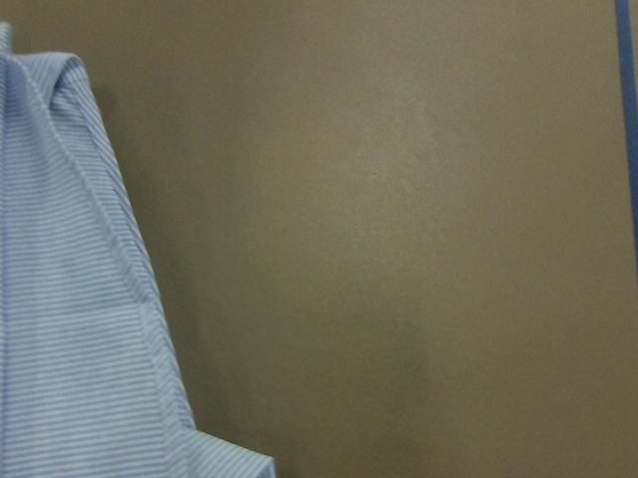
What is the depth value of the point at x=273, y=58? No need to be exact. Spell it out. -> Twenty-six centimetres
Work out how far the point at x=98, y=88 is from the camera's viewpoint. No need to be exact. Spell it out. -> Twenty-four centimetres
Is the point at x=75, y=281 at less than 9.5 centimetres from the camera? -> No
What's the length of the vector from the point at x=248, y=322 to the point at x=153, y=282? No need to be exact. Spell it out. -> Five centimetres
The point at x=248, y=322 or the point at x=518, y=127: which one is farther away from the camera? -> The point at x=518, y=127
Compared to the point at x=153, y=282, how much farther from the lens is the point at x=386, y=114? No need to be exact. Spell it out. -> Five centimetres
